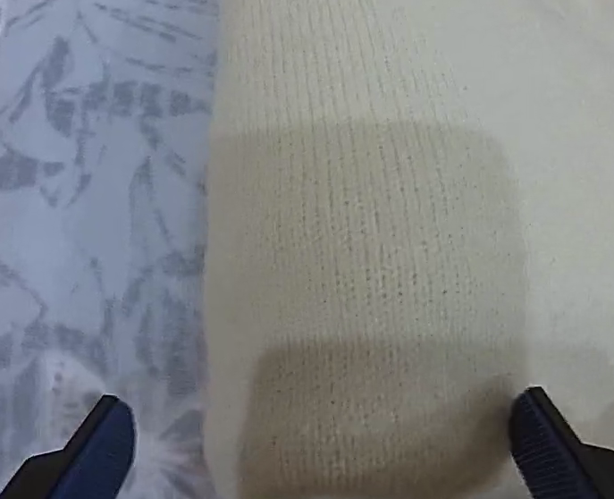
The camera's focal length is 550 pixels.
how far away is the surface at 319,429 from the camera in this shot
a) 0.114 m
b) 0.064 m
a
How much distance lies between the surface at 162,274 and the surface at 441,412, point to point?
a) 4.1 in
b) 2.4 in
a
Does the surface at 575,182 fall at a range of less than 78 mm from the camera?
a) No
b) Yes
a
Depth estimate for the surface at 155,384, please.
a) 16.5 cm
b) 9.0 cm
a
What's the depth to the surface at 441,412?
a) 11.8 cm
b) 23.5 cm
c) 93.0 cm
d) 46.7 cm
a
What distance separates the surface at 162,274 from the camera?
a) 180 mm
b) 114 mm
a
